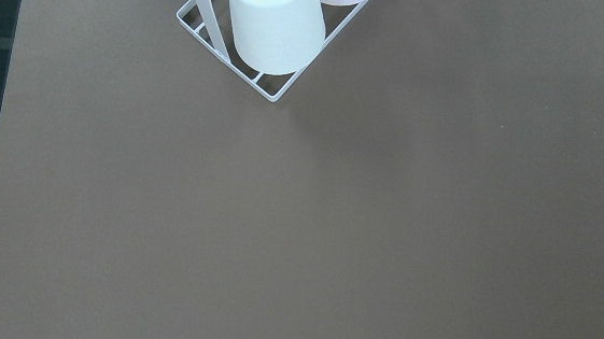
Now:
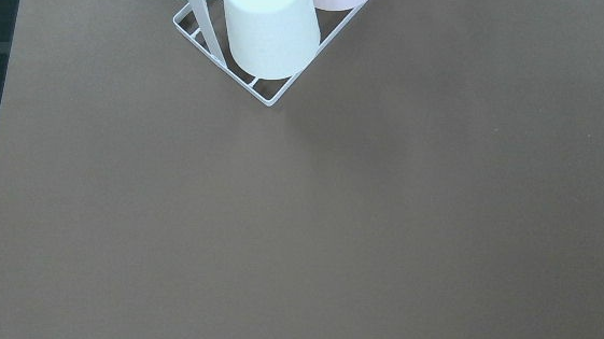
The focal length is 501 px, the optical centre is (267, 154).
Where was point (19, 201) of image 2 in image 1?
[22, 196]
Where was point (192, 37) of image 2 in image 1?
[195, 31]
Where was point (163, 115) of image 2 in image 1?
[166, 111]
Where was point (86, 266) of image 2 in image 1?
[88, 262]
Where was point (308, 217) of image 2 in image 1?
[312, 214]
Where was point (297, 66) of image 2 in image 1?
[302, 61]
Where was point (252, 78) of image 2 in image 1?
[256, 73]
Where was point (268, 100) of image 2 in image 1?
[272, 96]
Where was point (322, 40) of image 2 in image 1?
[327, 35]
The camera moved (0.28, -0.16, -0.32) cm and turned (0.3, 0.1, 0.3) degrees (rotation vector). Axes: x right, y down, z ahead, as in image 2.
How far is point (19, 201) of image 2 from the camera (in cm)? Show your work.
In image 1: (22, 196)
Lens distortion: small
Without the rotation = (22, 196) rotated by (-0.3, -0.1, -0.3) degrees = (21, 200)
Parallax in x = 21 − 19 = 2 px, too small to triangulate
Estimated depth ≈ 47.9 cm
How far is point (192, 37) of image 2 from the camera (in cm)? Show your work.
In image 1: (195, 31)
Lens distortion: small
Without the rotation = (195, 31) rotated by (-0.3, -0.1, -0.3) degrees = (194, 34)
Parallax in y = 34 − 37 = -3 px, too small to triangulate
Estimated depth ≈ 49.9 cm
